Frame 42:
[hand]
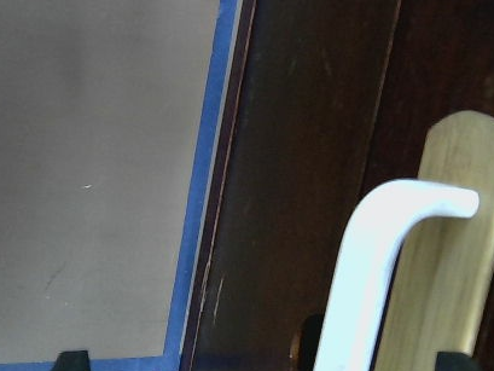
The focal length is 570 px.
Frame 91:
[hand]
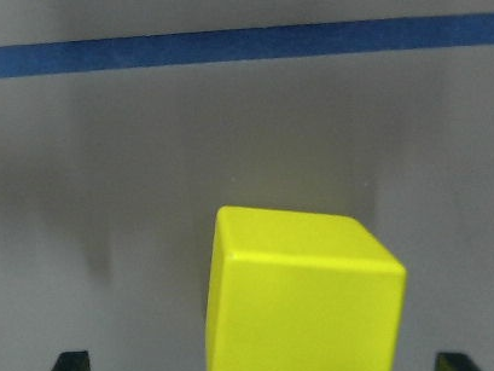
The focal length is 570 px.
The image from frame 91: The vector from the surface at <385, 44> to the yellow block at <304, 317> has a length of 3.7 in.
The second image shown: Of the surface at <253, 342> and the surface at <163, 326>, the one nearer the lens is the surface at <253, 342>.
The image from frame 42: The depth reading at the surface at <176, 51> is 11.9 in.
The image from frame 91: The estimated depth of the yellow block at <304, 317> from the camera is 6.0 in.
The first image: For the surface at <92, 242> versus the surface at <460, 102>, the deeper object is the surface at <92, 242>.
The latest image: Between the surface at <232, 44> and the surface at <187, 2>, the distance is 0.8 in.
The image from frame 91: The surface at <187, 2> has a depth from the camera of 7.2 in.
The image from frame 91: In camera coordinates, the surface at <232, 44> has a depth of 7.3 in.
